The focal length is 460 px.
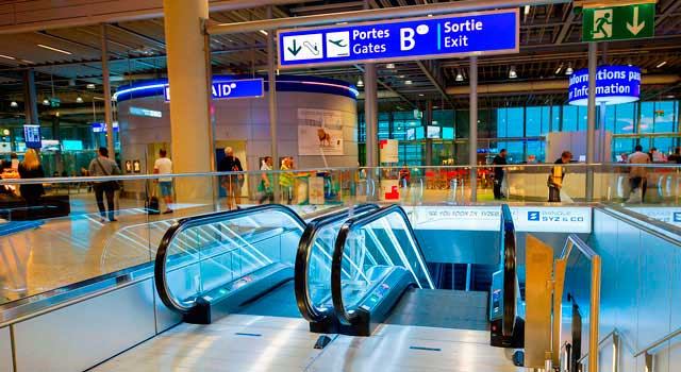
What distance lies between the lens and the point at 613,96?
11.5 metres

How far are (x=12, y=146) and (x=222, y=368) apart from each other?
2594cm

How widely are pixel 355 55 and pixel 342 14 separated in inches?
22.6

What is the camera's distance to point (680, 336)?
2518 millimetres

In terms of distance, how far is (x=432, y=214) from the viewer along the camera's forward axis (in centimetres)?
1117

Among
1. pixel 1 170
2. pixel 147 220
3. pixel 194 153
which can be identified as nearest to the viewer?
pixel 147 220

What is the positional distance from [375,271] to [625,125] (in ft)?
84.5

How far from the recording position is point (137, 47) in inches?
603

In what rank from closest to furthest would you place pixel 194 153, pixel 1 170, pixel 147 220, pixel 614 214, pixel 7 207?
1. pixel 7 207
2. pixel 147 220
3. pixel 614 214
4. pixel 194 153
5. pixel 1 170

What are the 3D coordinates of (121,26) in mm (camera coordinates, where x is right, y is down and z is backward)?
(-6139, -4496, -12945)

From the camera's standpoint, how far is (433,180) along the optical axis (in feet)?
37.0

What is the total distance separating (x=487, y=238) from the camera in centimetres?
1105

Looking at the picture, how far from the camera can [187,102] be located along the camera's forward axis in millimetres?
6918

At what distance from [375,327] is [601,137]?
42.4 ft

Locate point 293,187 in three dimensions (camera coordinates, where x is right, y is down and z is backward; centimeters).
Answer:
(-101, 3, -988)

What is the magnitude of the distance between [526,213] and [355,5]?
681cm

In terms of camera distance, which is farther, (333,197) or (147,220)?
(333,197)

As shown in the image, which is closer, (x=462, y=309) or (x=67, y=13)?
(x=462, y=309)

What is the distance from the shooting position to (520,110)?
1104 inches

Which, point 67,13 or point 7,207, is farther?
point 67,13

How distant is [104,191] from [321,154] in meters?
11.3

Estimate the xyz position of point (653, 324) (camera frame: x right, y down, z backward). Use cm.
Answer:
(219, 97, -322)

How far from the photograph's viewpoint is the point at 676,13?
12.3 m
